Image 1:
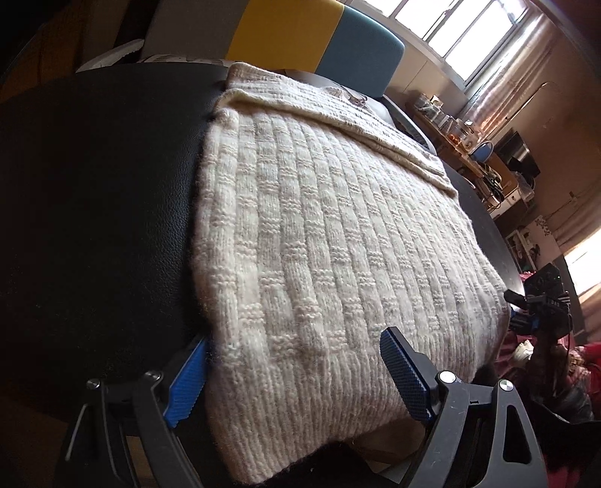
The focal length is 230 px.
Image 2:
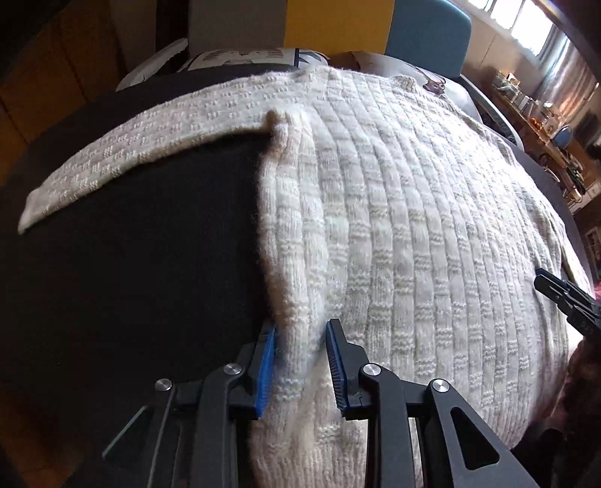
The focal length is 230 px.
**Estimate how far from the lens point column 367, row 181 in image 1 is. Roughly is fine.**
around 22 cm

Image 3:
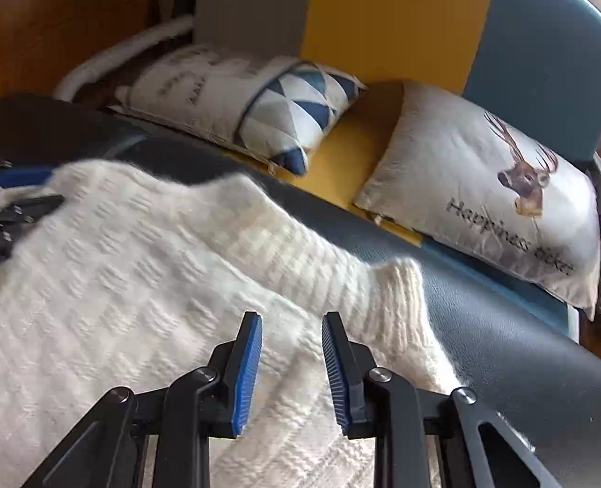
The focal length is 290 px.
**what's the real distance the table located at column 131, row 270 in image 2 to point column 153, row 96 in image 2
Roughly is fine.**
around 31 cm

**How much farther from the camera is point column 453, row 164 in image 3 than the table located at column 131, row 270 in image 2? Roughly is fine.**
27 cm

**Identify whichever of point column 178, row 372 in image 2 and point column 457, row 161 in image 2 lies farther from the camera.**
point column 457, row 161 in image 2

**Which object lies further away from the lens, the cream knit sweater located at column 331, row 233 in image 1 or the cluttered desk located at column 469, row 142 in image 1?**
the cluttered desk

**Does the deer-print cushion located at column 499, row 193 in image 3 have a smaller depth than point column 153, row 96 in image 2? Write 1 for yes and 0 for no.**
0

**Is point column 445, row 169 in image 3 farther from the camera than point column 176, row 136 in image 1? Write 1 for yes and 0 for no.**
1

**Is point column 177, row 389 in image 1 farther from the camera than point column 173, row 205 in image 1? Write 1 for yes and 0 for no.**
0

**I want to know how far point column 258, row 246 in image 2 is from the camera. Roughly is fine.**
around 14 cm

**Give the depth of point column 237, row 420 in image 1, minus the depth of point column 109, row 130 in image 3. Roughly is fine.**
-16 cm

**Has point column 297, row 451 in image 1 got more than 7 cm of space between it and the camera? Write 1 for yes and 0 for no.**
1

